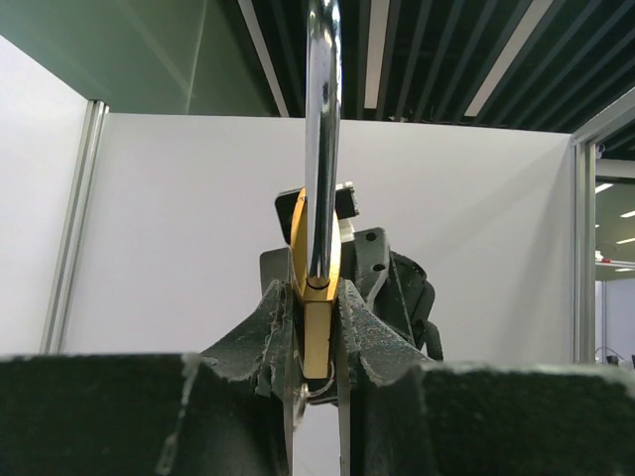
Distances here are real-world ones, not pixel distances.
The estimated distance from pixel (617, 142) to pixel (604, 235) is 2.5 feet.
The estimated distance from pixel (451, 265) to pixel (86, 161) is 2.6 feet.
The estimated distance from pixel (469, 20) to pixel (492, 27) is 0.5 feet.
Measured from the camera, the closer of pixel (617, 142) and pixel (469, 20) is pixel (469, 20).
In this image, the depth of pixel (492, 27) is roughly 6.8 feet.
